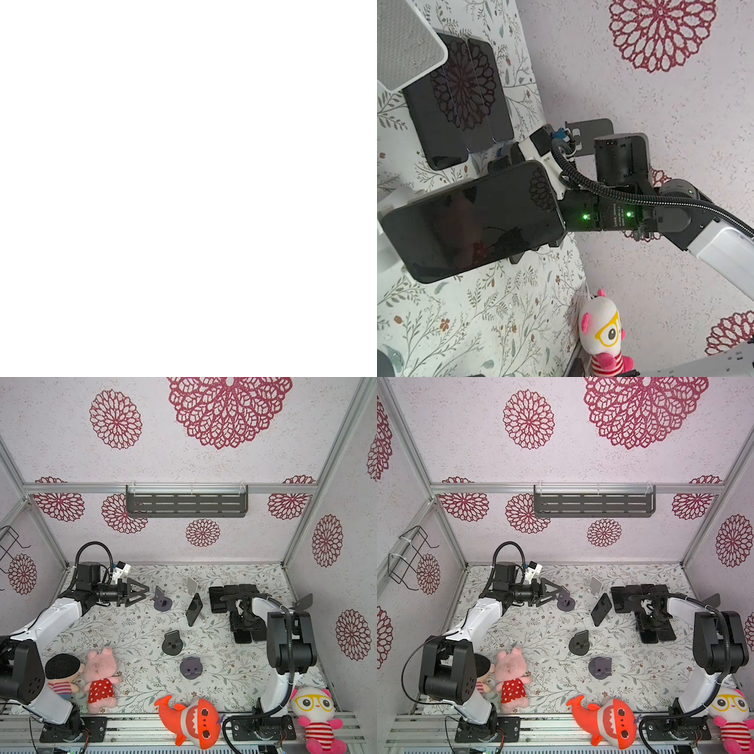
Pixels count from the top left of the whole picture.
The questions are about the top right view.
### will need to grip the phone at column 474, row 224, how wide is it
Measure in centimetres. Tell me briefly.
The estimated width of the phone at column 474, row 224 is 7.3 centimetres.

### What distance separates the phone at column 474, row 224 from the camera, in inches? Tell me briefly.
The distance from the camera to the phone at column 474, row 224 is 11.3 inches.

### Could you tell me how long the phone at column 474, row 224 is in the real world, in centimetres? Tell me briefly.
Measured along its longest side, the phone at column 474, row 224 is about 14.5 centimetres.

